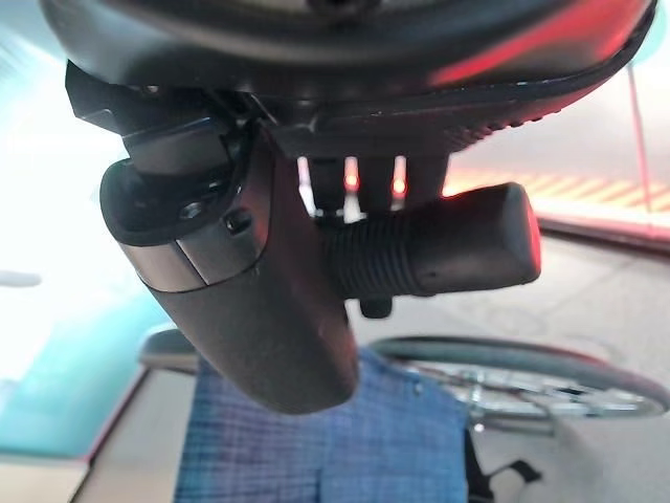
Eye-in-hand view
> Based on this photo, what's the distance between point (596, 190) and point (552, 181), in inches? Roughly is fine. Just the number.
4
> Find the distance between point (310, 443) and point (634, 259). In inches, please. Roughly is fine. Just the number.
32
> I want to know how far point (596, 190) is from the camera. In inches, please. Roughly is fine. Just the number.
30
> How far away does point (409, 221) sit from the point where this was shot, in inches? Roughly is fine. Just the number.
4
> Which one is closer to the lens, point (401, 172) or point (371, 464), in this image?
point (401, 172)
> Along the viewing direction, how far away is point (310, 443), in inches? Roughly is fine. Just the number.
9
